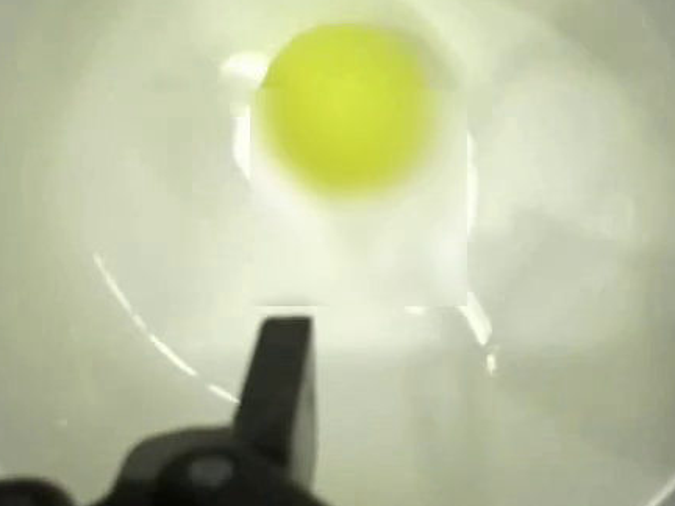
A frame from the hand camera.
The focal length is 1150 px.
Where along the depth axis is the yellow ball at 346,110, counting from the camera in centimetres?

Around 24.9 cm.

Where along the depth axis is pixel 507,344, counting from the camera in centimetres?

Around 28.9 cm.

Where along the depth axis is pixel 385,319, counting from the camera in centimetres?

Around 29.7 cm.

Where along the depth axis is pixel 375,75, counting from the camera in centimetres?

Around 25.0 cm.

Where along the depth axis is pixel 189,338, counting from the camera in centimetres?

Around 29.7 cm.

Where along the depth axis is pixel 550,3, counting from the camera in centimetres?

Around 24.7 cm.

